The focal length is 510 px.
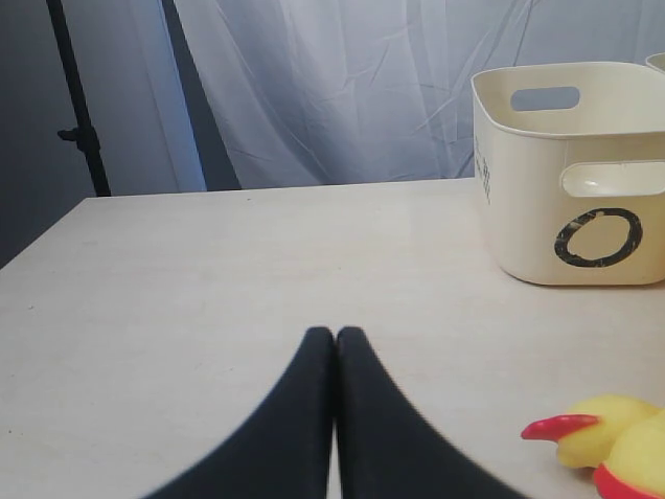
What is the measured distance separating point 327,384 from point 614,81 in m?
0.590

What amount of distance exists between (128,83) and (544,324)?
89.7cm

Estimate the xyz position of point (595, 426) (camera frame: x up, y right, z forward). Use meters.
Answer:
(-0.090, 0.135, 0.272)

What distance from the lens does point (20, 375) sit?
427mm

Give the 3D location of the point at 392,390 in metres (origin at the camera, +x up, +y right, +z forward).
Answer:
(-0.024, 0.010, 0.089)

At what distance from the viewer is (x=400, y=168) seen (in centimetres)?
87.2

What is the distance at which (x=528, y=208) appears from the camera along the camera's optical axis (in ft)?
1.379

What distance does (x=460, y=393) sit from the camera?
36.7cm

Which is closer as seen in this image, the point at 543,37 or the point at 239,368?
the point at 239,368

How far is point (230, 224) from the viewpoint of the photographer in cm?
62.6

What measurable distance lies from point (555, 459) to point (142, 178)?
3.239 feet

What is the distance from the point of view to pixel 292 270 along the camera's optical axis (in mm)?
525

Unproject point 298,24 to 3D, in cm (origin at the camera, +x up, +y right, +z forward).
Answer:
(34.6, -5.2, 78.0)

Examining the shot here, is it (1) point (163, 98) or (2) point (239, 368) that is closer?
(2) point (239, 368)

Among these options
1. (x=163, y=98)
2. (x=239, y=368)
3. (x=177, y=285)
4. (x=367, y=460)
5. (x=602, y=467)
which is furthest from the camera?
(x=163, y=98)

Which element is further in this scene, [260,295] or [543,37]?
[543,37]

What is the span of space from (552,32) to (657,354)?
0.507 meters

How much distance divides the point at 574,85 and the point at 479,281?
0.891ft

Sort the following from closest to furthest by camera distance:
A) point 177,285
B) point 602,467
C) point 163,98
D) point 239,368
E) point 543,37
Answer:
point 602,467 → point 239,368 → point 177,285 → point 543,37 → point 163,98

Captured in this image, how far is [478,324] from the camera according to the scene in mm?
426

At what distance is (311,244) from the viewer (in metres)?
0.567

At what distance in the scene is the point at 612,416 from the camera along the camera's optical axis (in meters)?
0.272

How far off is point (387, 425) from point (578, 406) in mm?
253
